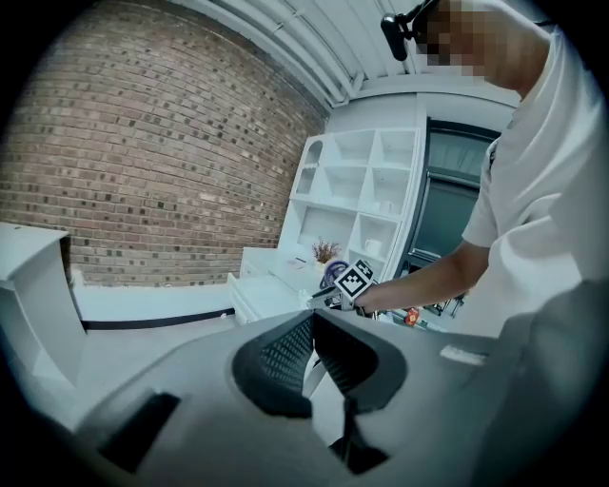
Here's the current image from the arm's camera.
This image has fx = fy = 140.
measured depth of the spot at pixel x=219, y=121 = 77.3 cm
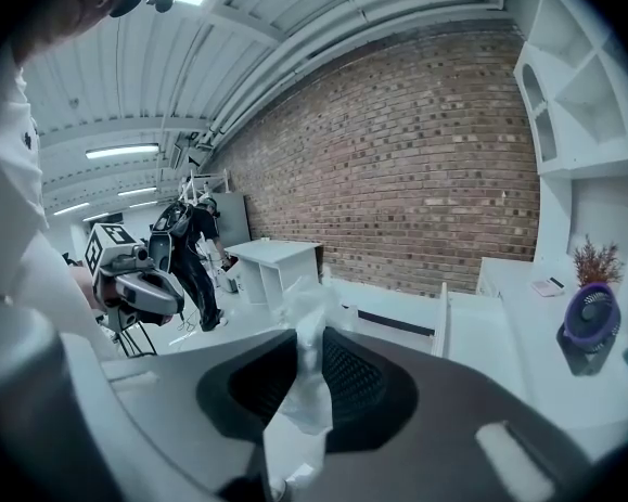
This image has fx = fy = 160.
measured depth of the spot at pixel x=320, y=105 = 125.6 cm
